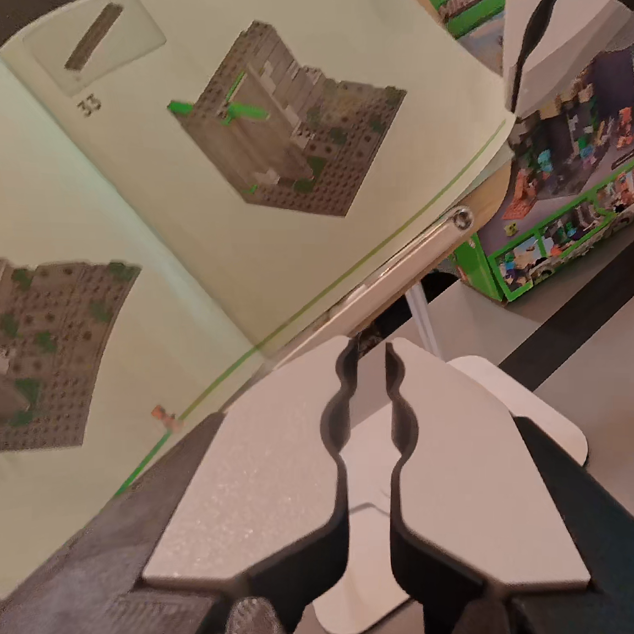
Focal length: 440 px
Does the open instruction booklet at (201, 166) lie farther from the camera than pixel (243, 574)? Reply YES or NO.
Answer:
YES.
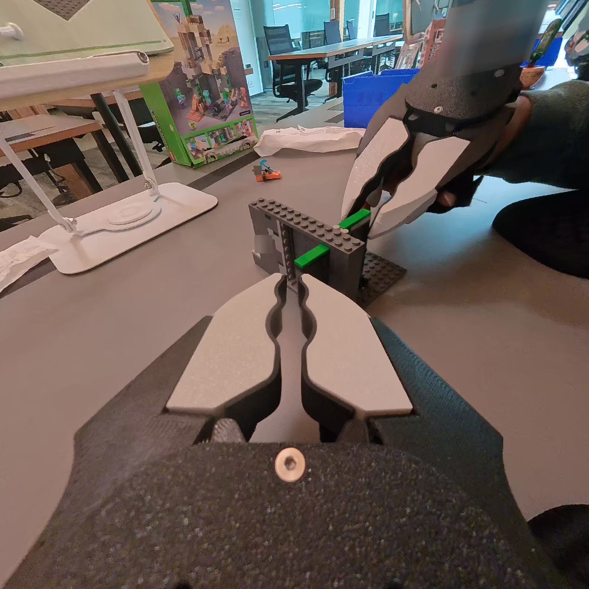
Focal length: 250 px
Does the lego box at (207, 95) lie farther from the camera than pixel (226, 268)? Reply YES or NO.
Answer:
YES.
